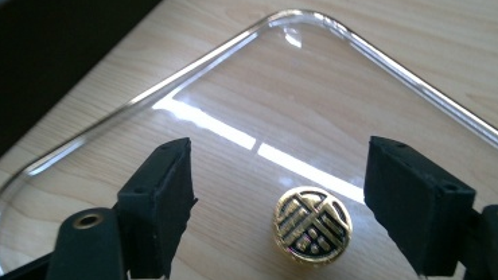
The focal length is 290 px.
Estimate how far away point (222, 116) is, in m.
0.183
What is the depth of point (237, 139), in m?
0.175
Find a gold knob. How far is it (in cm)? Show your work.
Pixel: (312, 225)
Edges: (273, 224), (351, 224)
Size in the image = 351 - 273 = 78 px
Physical size ~ 3.3 cm
Depth = focal length * physical size / size in the image = 290 * 3.3 / 78 = 12.3 cm
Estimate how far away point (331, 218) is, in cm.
12.6
